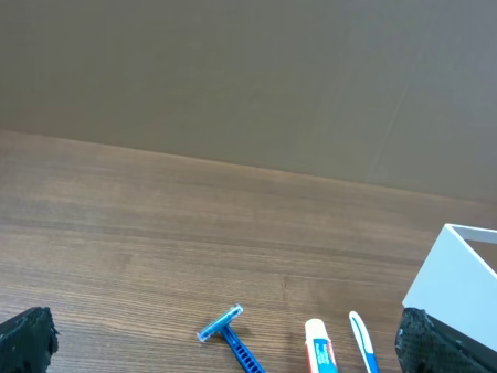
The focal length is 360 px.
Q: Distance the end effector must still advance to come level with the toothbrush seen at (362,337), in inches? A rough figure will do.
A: approx. 6 in
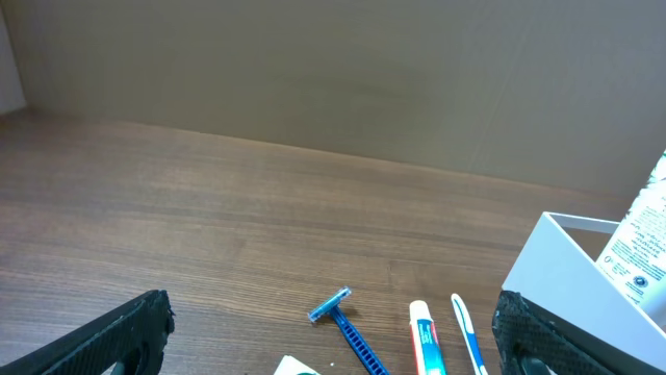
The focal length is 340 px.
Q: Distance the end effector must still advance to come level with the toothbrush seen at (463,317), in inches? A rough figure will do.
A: approx. 6 in
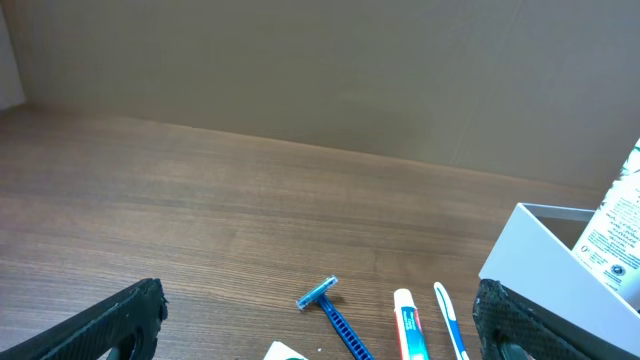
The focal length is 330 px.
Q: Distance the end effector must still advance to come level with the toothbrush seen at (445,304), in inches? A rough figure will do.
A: approx. 6 in
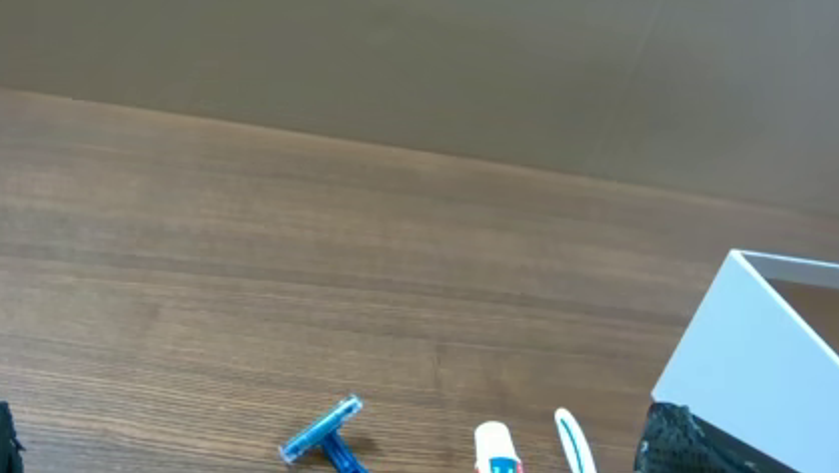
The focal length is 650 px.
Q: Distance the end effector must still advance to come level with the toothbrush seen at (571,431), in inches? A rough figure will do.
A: approx. 7 in
